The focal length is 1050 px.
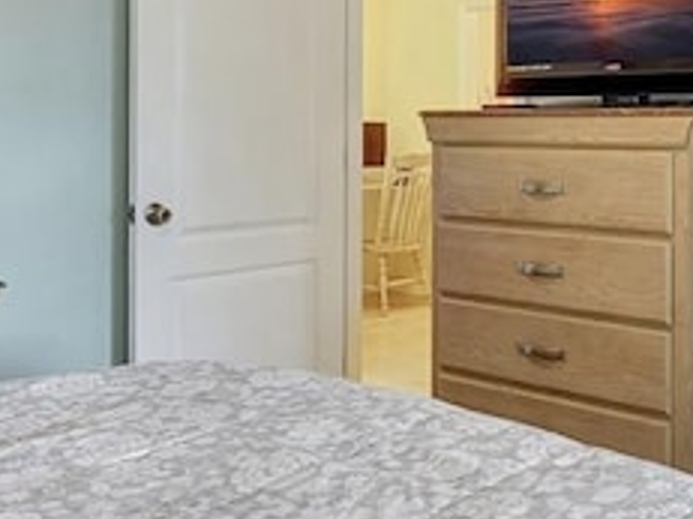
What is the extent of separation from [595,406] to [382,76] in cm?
607

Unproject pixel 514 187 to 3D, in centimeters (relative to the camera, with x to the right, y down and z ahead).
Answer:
(42, -18, 259)

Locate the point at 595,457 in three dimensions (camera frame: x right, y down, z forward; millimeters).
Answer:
(309, 246, 1262)

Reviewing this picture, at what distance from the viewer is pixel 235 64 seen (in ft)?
11.4

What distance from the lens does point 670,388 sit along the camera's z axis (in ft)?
7.51

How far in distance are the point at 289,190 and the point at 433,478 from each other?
2.47 m

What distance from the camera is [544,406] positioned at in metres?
2.55

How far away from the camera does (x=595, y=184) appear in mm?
2400

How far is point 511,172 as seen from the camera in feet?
8.52

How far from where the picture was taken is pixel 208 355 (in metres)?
3.44

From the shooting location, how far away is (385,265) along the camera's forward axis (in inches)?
290

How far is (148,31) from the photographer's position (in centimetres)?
329

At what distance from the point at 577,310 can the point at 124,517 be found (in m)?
1.54

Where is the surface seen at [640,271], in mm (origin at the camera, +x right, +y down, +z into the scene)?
(673, 27, 2320)

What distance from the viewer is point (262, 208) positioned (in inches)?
140
